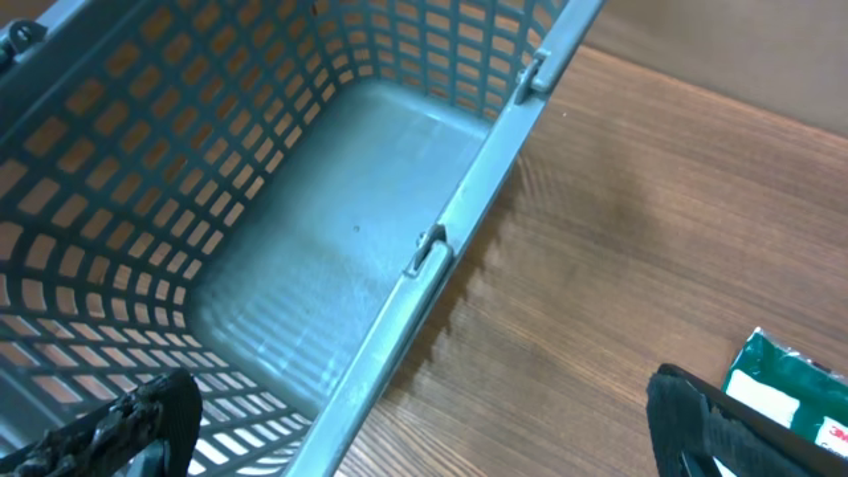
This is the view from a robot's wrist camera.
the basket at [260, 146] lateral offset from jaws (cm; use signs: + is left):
17.4
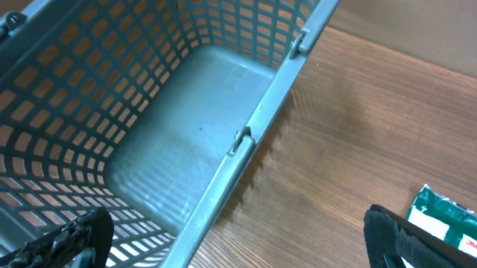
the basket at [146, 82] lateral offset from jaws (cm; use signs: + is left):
17.3
